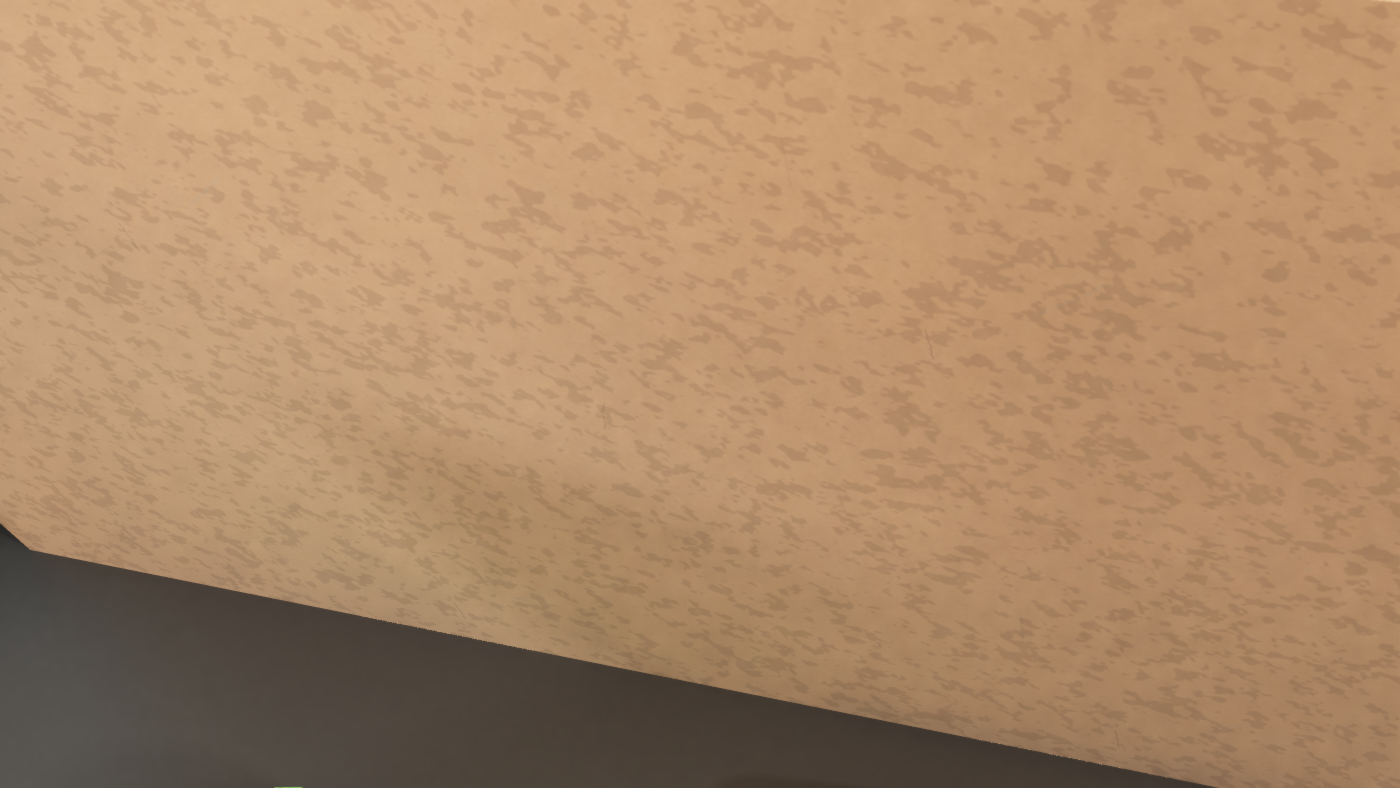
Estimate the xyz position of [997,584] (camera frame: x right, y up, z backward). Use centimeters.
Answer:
(4.5, -2.9, -40.9)

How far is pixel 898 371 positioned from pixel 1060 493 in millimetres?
33

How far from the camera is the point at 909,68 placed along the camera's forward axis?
0.292 meters

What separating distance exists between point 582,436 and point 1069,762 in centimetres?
11.3

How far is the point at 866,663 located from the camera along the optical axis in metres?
0.458

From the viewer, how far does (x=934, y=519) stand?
396mm

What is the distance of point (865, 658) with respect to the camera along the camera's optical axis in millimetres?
456

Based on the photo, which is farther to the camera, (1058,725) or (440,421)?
(1058,725)

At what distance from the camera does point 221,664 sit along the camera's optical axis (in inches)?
20.98

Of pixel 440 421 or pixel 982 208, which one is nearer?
pixel 982 208

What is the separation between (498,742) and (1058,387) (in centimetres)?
19.0

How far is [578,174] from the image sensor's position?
338mm

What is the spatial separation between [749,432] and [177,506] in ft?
0.515

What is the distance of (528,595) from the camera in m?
0.485

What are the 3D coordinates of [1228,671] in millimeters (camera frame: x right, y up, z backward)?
(80, -42, -410)

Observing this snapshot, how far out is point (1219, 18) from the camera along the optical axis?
26.6cm

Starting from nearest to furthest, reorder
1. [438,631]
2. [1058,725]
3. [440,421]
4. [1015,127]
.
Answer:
1. [1015,127]
2. [440,421]
3. [1058,725]
4. [438,631]

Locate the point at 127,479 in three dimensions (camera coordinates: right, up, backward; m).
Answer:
(-0.106, -0.016, -0.502)

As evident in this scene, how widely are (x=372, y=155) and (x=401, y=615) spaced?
0.183 m

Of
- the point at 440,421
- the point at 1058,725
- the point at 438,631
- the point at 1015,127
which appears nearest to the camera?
the point at 1015,127

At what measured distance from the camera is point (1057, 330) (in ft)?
1.092

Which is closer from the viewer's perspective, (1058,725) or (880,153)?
(880,153)

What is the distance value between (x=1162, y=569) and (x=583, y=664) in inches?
5.99
